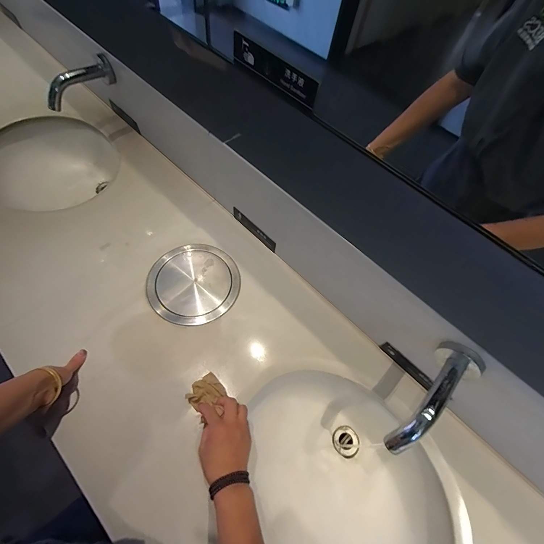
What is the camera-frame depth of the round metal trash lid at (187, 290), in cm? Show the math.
Edges: (145, 284), (240, 284)
True span across the line of sight ≈ 21.4 cm
Span in the image = 240 − 145 = 95 px
Focal length ≈ 290 px
Depth = focal length × true span ÷ span in the image = 290 × 21.4 ÷ 95 = 65.3 cm
